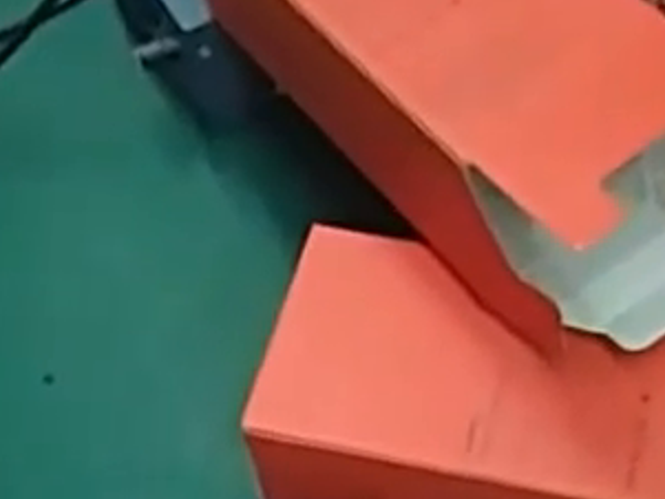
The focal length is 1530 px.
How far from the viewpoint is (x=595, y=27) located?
47.8cm

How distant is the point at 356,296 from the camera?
0.534 metres

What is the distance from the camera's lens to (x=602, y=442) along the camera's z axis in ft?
1.607

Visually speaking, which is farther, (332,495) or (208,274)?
(208,274)

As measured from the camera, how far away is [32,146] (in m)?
0.675

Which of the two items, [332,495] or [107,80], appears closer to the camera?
[332,495]

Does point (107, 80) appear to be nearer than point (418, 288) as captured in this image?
No

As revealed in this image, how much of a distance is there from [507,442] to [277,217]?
7.71 inches

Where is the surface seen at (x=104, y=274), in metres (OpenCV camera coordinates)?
(-0.095, 0.011, 0.655)

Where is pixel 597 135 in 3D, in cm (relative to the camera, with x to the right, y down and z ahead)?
(7.7, -3.3, 43.9)

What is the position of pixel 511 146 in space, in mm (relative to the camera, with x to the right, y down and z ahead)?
(53, -31, 452)

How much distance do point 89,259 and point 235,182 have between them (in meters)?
0.070

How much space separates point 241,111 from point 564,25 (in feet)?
0.674

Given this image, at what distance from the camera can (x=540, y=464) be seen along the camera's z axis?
0.488 metres

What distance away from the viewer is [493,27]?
1.615ft

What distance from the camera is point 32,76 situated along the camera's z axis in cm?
68.8

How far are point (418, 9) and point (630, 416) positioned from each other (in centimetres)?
15.0

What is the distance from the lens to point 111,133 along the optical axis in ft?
2.210

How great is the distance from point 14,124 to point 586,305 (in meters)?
0.292

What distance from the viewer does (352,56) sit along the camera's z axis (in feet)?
1.614

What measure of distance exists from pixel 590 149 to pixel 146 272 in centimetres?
26.2
